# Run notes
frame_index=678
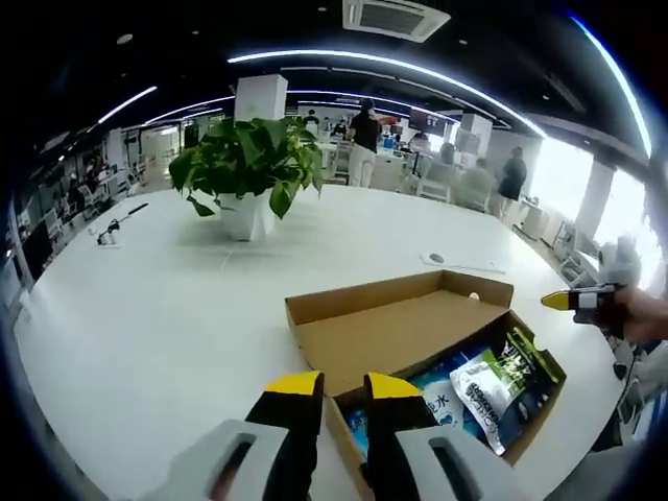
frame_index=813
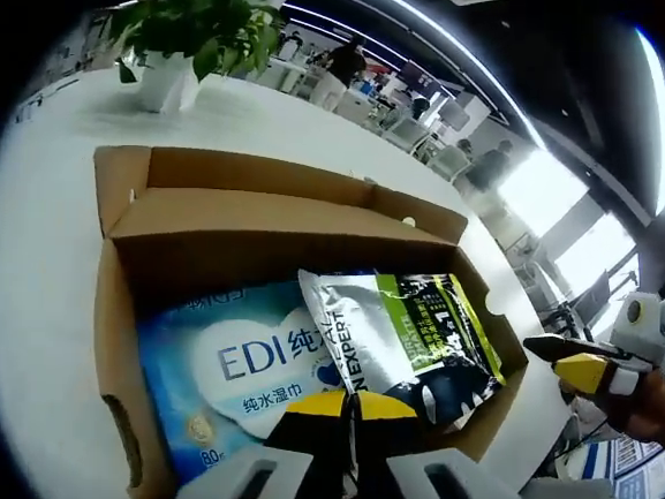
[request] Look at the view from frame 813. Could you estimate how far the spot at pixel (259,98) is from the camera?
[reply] That's 61.1 cm.
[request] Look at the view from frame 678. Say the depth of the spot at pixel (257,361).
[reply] Maybe 26.0 cm.
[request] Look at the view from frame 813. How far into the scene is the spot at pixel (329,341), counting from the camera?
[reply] 12.7 cm, roughly.
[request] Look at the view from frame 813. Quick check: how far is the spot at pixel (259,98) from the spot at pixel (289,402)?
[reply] Roughly 76.6 cm in a straight line.
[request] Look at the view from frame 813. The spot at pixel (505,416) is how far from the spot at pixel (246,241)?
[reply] They're about 19.4 cm apart.
